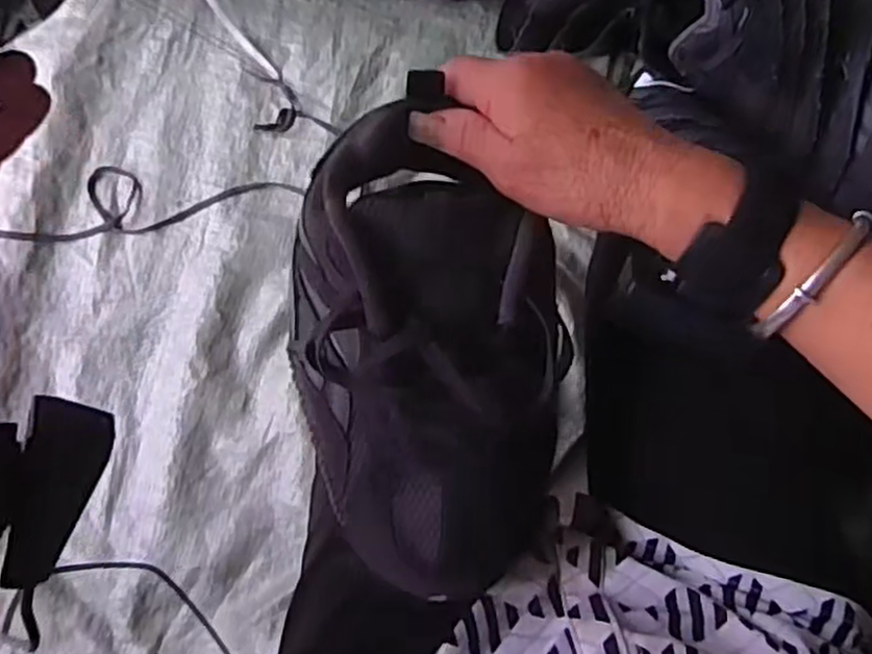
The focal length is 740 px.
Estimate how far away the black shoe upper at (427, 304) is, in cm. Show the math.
Endpoints: (387, 103), (474, 598)
Physical span ≈ 24.5 cm
Apparent span = √((474 − 387)² + (598 − 103)²) = 503 px
Depth = focal length × physical span / apparent span = 740 × 24.5 / 503 = 36.0 cm
